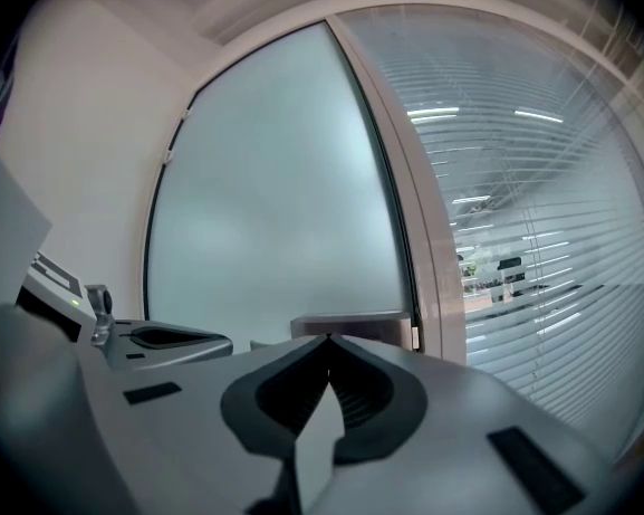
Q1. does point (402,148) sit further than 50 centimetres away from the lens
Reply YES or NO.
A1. NO

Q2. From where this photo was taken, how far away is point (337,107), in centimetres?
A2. Approximately 28.7 centimetres.

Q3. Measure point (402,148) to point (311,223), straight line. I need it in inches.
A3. roughly 7.5 inches

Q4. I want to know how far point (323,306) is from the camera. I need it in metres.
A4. Roughly 0.253 metres.

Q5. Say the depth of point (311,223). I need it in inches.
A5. It's 10.9 inches away.

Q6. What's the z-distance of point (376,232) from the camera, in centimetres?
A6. 23.7 centimetres from the camera.

